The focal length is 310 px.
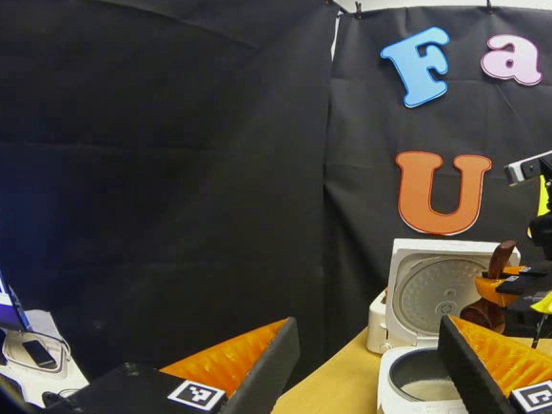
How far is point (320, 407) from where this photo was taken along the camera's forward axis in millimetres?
487

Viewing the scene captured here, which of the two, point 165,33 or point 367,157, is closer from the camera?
point 165,33

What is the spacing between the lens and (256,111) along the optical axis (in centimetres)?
88.0

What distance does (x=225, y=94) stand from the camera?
0.80m

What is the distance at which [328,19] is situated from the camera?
3.310 ft

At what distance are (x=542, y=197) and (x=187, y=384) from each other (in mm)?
1020

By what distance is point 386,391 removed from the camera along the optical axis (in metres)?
0.36

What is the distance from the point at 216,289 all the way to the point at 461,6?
1450 mm

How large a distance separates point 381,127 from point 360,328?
85.5cm

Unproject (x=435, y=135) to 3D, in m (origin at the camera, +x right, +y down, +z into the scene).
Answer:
(0.524, -0.276, 0.888)

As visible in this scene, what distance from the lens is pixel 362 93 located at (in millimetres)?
1026

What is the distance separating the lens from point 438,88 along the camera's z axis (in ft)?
2.87

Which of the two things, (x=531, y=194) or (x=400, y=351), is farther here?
(x=531, y=194)

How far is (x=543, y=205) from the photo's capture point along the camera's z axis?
25.98 inches

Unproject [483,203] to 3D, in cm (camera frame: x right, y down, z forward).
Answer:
(63.7, -0.6, 78.1)

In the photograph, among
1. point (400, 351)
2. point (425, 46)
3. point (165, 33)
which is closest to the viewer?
point (400, 351)

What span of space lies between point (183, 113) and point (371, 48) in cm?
79.2
